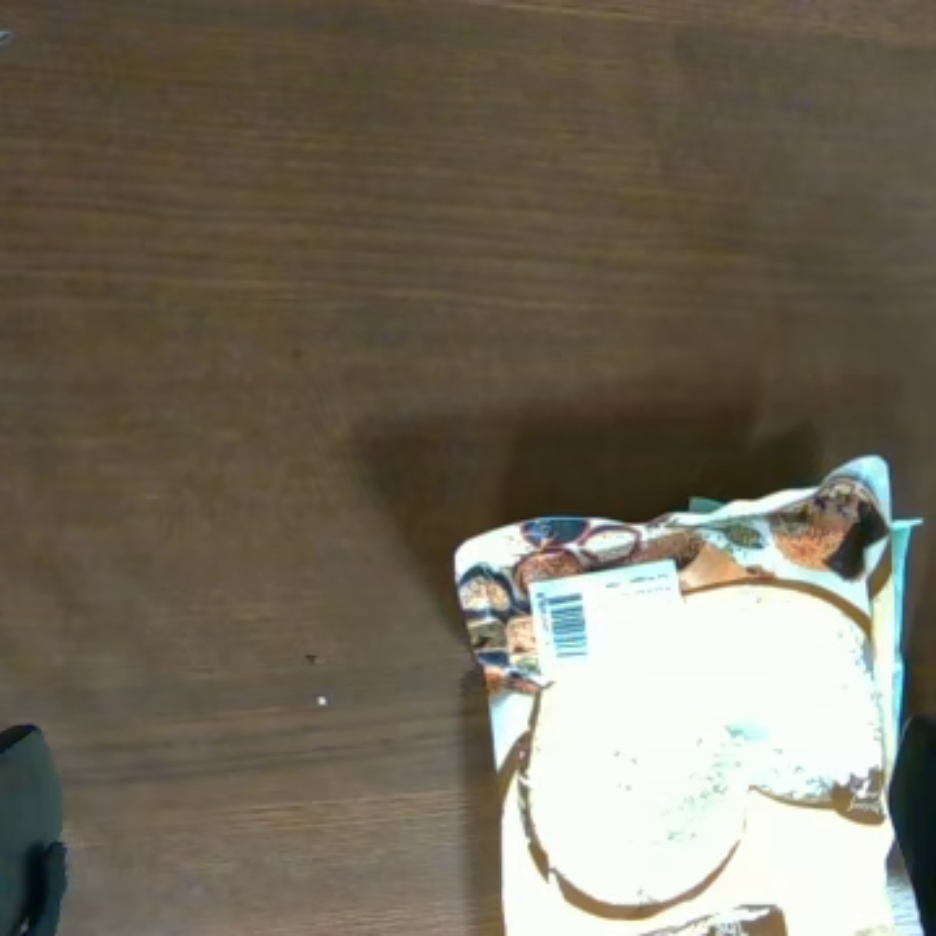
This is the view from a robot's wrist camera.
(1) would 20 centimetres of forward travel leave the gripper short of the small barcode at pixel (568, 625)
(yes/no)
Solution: No
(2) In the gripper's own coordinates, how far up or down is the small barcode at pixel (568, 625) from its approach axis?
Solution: Down by 9.6 centimetres
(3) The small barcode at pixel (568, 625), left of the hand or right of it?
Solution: Right
